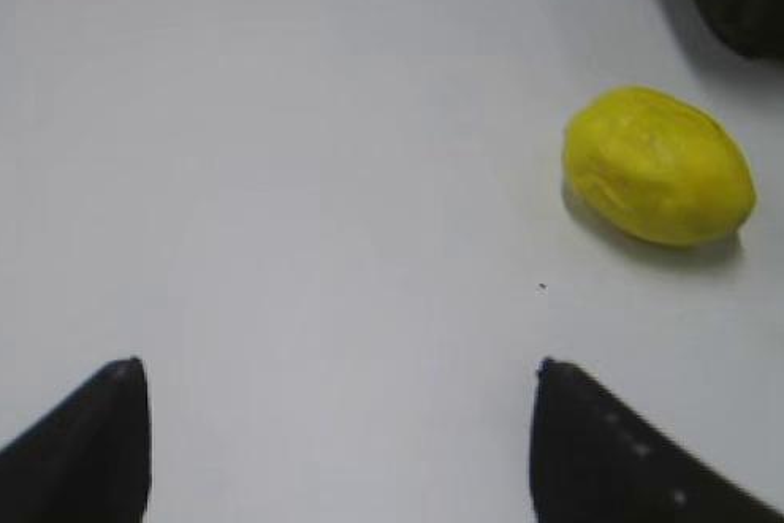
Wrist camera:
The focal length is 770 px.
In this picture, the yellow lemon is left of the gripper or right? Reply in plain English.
I'd say right.
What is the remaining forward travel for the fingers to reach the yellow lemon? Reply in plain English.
About 22.0 cm.
